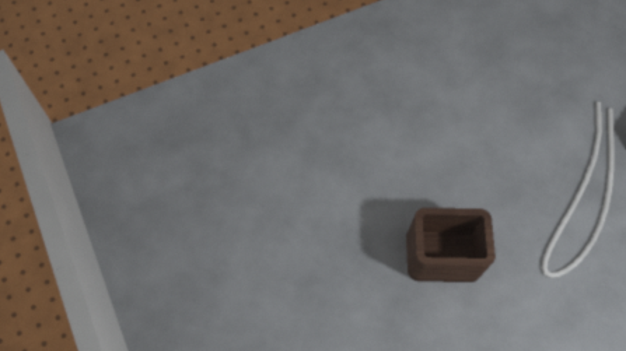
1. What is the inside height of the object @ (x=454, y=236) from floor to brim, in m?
0.052 m.
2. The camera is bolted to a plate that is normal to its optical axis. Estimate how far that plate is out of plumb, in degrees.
64 degrees.
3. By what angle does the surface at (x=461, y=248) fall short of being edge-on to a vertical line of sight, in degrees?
90 degrees.
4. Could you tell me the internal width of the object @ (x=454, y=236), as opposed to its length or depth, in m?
0.050 m.
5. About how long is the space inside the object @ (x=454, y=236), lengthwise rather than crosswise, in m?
0.066 m.
